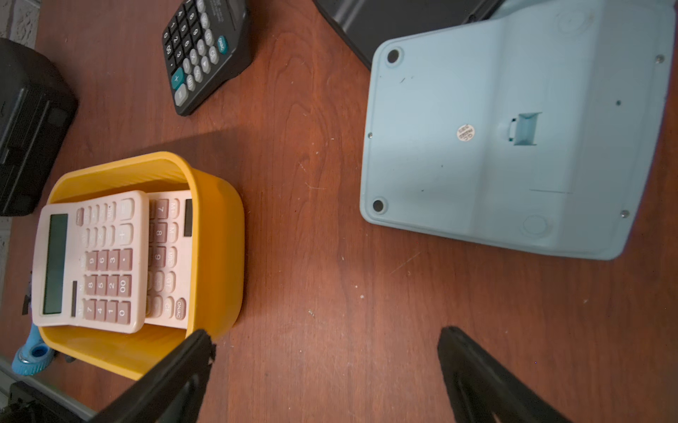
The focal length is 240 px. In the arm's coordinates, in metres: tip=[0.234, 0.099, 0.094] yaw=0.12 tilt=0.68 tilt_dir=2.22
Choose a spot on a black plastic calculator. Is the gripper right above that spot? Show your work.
Black plastic calculator: at (206, 34)
Spot straight below the gripper: (374, 293)
Error right in the image ≈ -0.164 m
Error up in the image ≈ 0.228 m
Image right, in the arm's axes = (cos(yaw), sin(yaw)) = (cos(0.12), sin(0.12)) = (0.993, 0.120)
Image up, in the arm's axes = (-sin(yaw), cos(yaw)) = (-0.120, 0.993)
Move = error right × image right + error up × image up = -0.164 × (0.993, 0.120) + 0.228 × (-0.120, 0.993) = (-0.190, 0.207) m
New position = tip + move = (0.234, 0.099) + (-0.190, 0.207) = (0.044, 0.306) m
Distance to move = √((-0.190)² + 0.207²) = 0.281 m
Lined up (within 0.02 m)? 0.281 ≥ 0.02, so no
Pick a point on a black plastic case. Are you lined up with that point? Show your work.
Black plastic case: at (368, 22)
Spot straight below the gripper: (374, 293)
Error right in the image ≈ 0.004 m
Error up in the image ≈ 0.182 m
Image right, in the arm's axes = (cos(yaw), sin(yaw)) = (cos(0.12), sin(0.12)) = (0.993, 0.120)
Image up, in the arm's axes = (-sin(yaw), cos(yaw)) = (-0.120, 0.993)
Move = error right × image right + error up × image up = 0.004 × (0.993, 0.120) + 0.182 × (-0.120, 0.993) = (-0.018, 0.181) m
New position = tip + move = (0.234, 0.099) + (-0.018, 0.181) = (0.216, 0.280) m
Distance to move = √((-0.018)² + 0.181²) = 0.182 m
Lined up (within 0.02 m)? 0.182 ≥ 0.02, so no
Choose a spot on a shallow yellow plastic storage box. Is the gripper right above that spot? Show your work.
Shallow yellow plastic storage box: at (125, 354)
Spot straight below the gripper: (374, 293)
Error right in the image ≈ -0.200 m
Error up in the image ≈ -0.056 m
Image right, in the arm's axes = (cos(yaw), sin(yaw)) = (cos(0.12), sin(0.12)) = (0.993, 0.120)
Image up, in the arm's axes = (-sin(yaw), cos(yaw)) = (-0.120, 0.993)
Move = error right × image right + error up × image up = -0.200 × (0.993, 0.120) + (-0.056) × (-0.120, 0.993) = (-0.192, -0.080) m
New position = tip + move = (0.234, 0.099) + (-0.192, -0.080) = (0.042, 0.019) m
Distance to move = √((-0.192)² + (-0.080)²) = 0.208 m
Lined up (within 0.02 m)? 0.208 ≥ 0.02, so no
